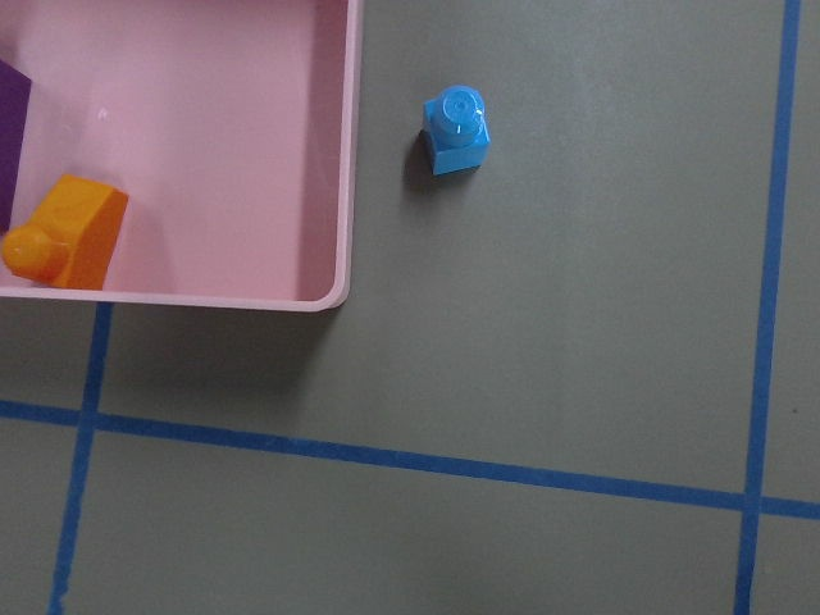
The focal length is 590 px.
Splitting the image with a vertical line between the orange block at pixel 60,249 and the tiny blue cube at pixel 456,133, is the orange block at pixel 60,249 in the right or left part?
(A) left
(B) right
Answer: A
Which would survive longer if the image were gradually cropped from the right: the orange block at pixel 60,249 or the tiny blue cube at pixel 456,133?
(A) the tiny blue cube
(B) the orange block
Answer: B
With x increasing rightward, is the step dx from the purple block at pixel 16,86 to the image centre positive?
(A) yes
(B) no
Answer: A
